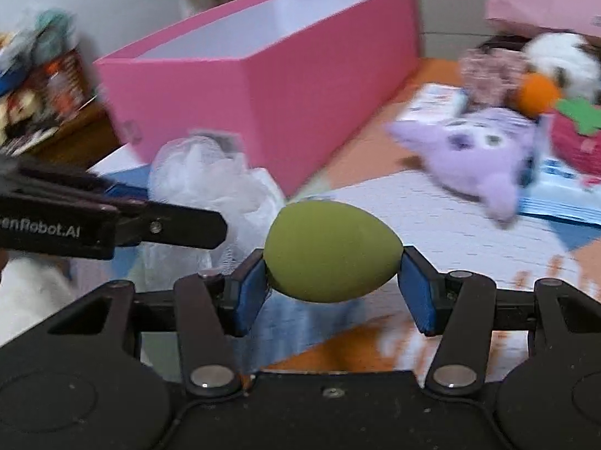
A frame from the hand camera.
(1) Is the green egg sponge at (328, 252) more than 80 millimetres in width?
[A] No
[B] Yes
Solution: A
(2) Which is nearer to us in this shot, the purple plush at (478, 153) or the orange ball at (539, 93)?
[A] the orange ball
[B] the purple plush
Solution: B
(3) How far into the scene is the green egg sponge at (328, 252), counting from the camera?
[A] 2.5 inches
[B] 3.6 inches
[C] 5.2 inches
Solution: C
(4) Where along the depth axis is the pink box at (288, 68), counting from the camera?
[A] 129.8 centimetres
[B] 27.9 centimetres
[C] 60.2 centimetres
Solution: B
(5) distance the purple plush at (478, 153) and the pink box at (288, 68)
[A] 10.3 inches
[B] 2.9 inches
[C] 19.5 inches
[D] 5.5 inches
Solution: D
